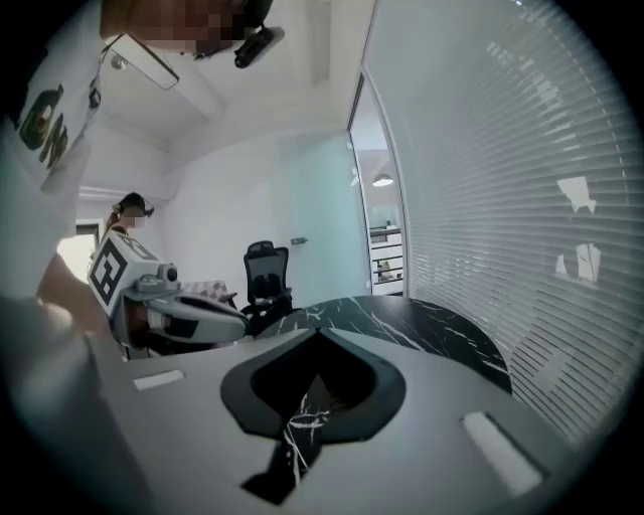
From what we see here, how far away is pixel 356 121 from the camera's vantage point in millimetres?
1379

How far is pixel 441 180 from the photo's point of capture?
500 millimetres

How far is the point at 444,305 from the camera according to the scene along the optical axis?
0.578 meters

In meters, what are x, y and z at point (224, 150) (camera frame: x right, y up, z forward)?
(-1.353, 1.463, 1.671)

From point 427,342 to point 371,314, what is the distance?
25.0cm

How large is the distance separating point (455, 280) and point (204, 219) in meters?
2.612

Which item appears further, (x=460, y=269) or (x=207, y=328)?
(x=460, y=269)

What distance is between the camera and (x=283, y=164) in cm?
168.3

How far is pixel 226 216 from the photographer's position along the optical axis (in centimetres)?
178.5

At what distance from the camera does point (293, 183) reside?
1.712 metres

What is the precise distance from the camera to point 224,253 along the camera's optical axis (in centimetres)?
184.8

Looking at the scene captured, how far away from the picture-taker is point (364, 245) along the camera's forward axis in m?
1.804

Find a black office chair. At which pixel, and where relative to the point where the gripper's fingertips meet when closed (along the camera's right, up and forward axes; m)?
(265, 271), offset (-0.595, -0.124, 1.456)

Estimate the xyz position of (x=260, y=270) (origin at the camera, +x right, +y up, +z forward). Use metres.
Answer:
(-0.662, -0.167, 1.567)

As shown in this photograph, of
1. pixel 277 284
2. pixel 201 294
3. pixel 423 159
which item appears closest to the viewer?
pixel 423 159

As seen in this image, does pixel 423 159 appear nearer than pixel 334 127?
Yes

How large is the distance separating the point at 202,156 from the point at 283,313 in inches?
97.68

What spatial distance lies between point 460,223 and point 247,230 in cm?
200.2
